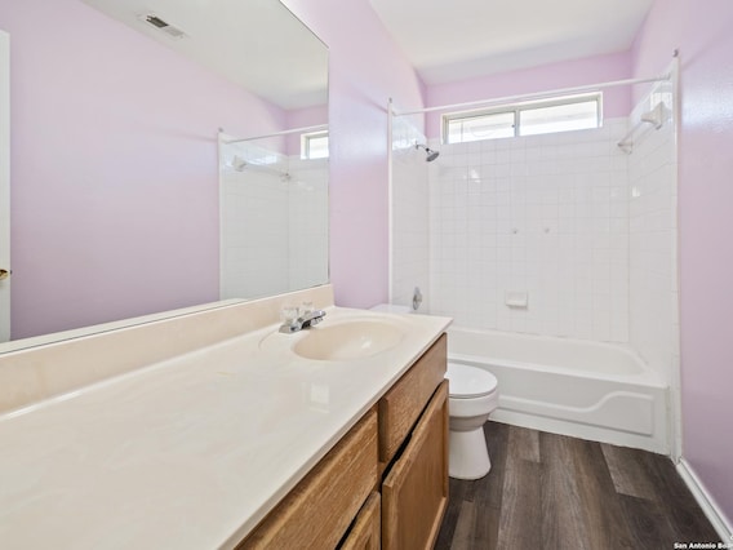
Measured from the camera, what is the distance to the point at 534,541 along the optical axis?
1289 millimetres

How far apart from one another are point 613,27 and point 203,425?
123 inches

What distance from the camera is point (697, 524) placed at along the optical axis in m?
1.33

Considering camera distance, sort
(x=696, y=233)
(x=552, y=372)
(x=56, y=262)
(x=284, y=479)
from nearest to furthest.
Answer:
(x=284, y=479), (x=56, y=262), (x=696, y=233), (x=552, y=372)

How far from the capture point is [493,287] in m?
2.95

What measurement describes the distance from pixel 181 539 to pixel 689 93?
89.9 inches

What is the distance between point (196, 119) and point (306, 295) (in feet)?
2.41

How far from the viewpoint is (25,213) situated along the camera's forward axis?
0.67 m

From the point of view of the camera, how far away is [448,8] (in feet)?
6.83

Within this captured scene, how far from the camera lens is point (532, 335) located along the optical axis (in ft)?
9.21

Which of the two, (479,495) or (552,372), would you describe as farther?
(552,372)

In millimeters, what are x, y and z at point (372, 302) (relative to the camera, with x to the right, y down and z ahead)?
(34, 161, 2056)

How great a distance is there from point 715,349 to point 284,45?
2.04 m

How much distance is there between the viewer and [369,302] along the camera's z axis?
2.02m

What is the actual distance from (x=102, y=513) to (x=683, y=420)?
221 cm

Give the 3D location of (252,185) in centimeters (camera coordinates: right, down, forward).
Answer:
(-40, -31, 124)

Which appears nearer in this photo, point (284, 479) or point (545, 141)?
point (284, 479)

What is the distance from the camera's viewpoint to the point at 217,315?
1054mm

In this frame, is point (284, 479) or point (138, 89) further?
point (138, 89)

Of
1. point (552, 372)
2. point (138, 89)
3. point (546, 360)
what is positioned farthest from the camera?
point (546, 360)

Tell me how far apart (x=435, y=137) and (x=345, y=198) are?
173 centimetres

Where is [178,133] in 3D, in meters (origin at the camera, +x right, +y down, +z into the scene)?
(-0.50, -0.38, 0.96)

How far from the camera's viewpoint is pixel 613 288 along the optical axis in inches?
102
